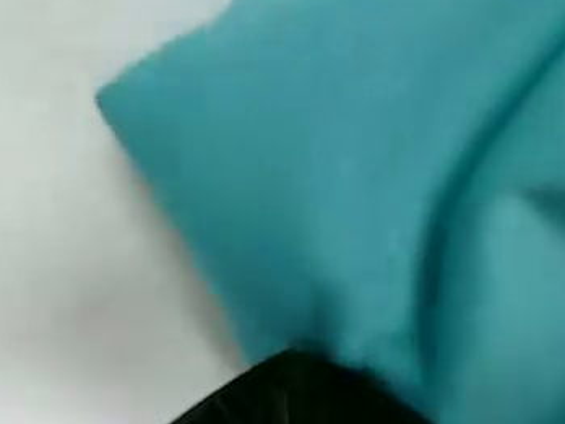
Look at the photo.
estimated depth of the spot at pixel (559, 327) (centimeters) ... 13.1
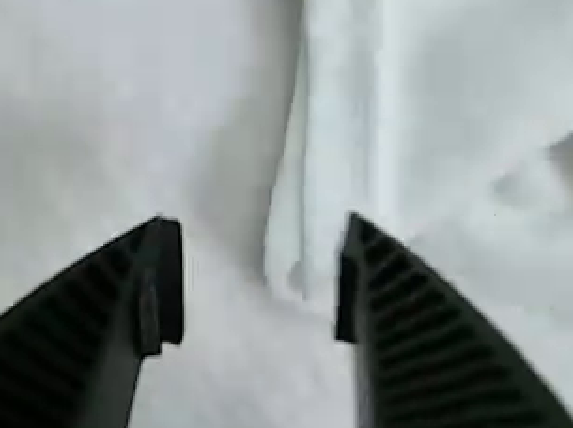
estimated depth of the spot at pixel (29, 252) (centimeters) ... 20.1
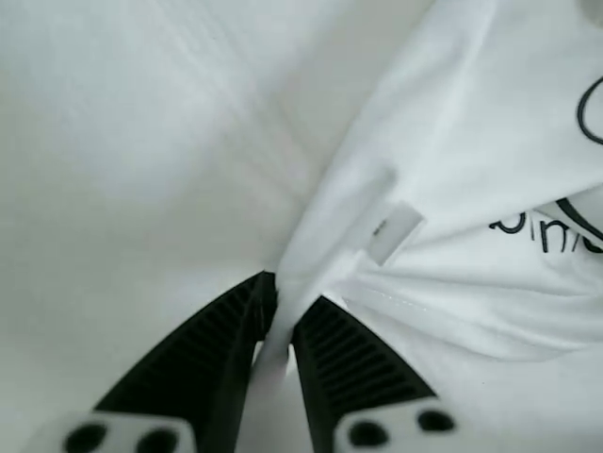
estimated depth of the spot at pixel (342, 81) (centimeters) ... 15.3
